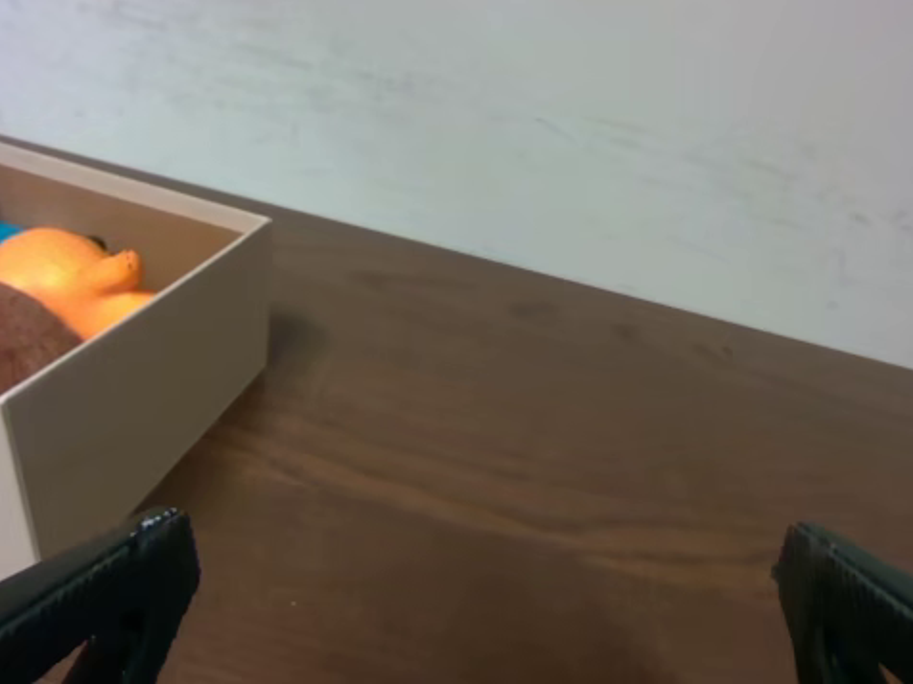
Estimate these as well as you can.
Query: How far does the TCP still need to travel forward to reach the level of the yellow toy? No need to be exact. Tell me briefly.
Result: 23 centimetres along the approach axis.
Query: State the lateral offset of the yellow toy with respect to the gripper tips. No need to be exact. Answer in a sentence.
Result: It's 22 centimetres to the left.
